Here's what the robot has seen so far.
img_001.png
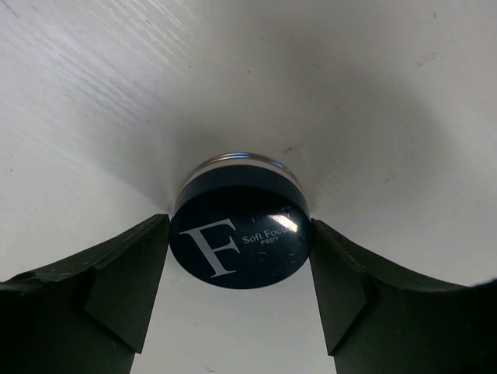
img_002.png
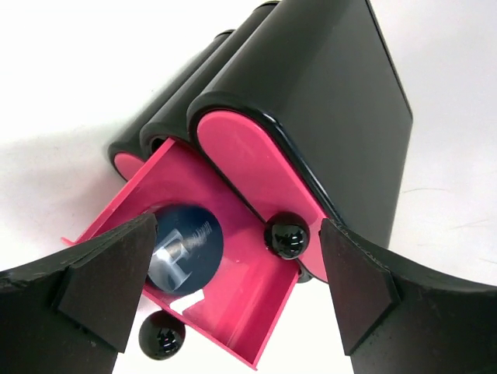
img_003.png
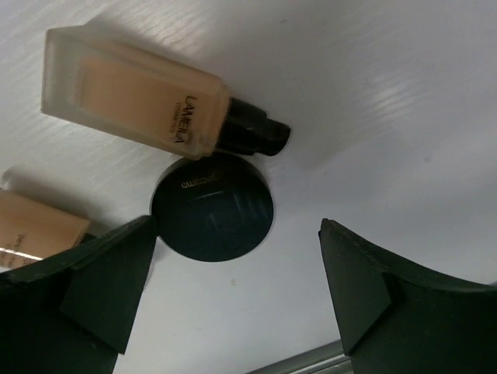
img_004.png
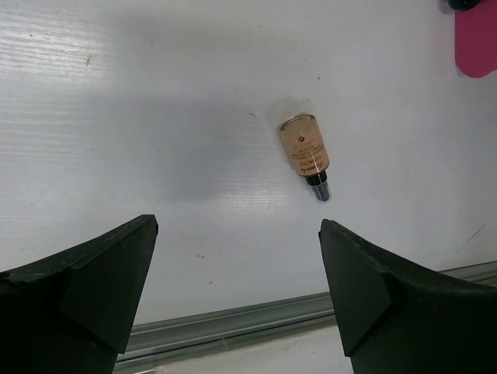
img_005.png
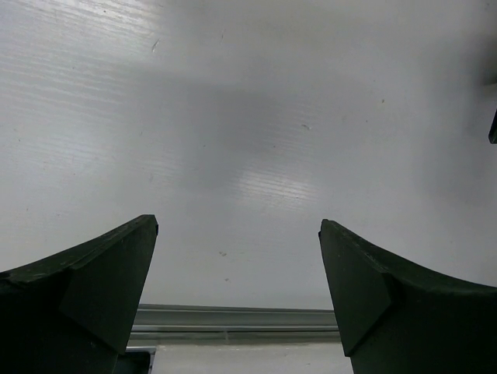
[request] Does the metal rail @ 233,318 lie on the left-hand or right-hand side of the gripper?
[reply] left
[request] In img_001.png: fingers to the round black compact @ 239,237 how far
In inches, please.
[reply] 0.8
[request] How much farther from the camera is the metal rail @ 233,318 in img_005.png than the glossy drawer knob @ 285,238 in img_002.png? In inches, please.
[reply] 8.2
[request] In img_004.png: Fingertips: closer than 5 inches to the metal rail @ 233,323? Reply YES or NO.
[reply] NO
